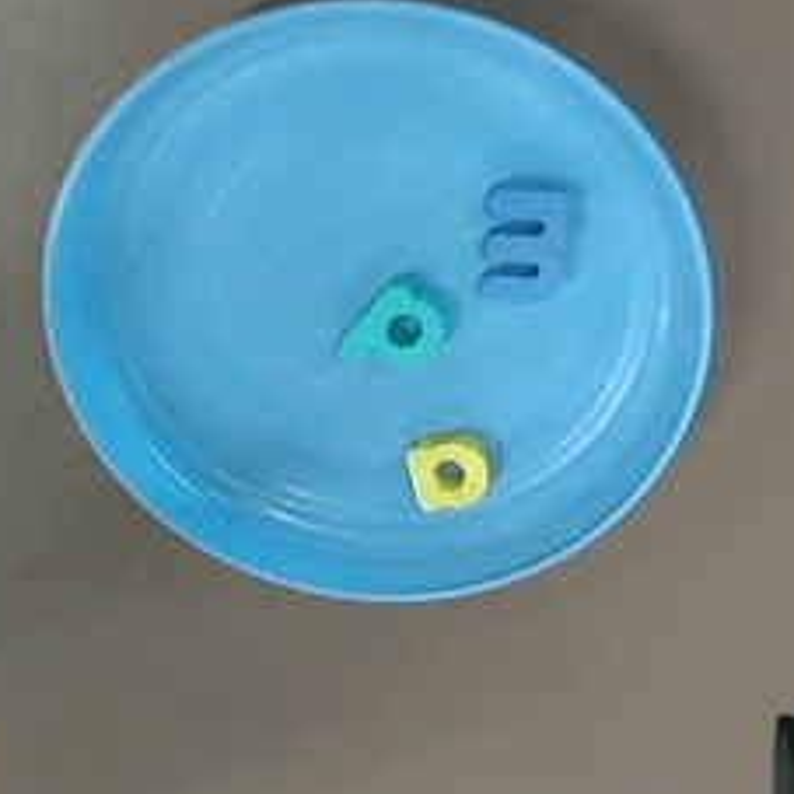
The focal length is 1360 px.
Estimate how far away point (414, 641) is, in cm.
47.5
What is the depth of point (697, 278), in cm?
39.4
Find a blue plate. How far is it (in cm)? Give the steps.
Location: (365, 232)
Edges: (47, 300), (711, 300)
Apparent span = 711 - 47 = 664 px
True span ≈ 19.6 cm
Depth = focal length × true span / apparent span = 1360 × 19.6 / 664 = 40.1 cm
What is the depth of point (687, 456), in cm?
44.3
